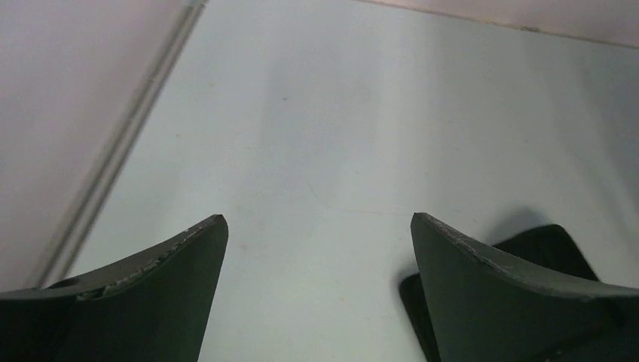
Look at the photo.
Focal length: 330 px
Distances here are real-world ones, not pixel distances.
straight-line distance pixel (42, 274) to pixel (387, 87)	0.497 meters
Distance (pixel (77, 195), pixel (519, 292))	0.493 meters
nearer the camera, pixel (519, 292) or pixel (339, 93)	pixel (519, 292)
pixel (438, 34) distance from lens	0.546 meters
